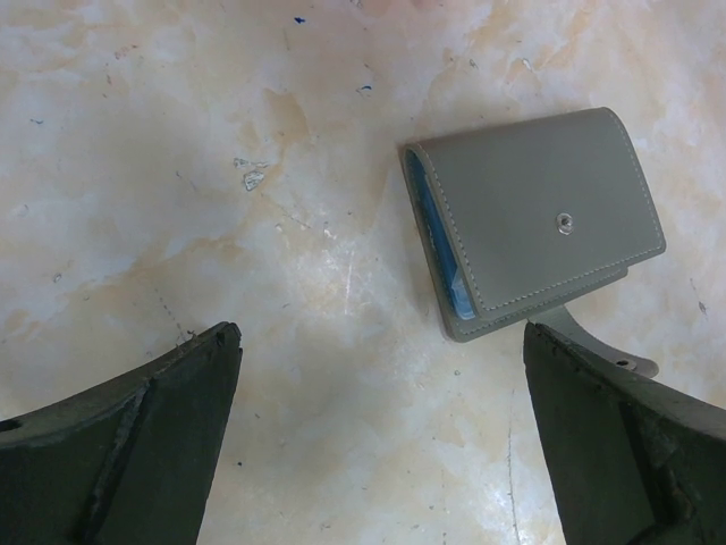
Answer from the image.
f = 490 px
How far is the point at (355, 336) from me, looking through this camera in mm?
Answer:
186
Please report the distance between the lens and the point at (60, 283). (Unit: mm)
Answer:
152
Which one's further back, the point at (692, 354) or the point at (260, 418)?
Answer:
point at (692, 354)
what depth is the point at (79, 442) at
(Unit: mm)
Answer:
72
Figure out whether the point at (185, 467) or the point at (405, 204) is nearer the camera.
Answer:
point at (185, 467)
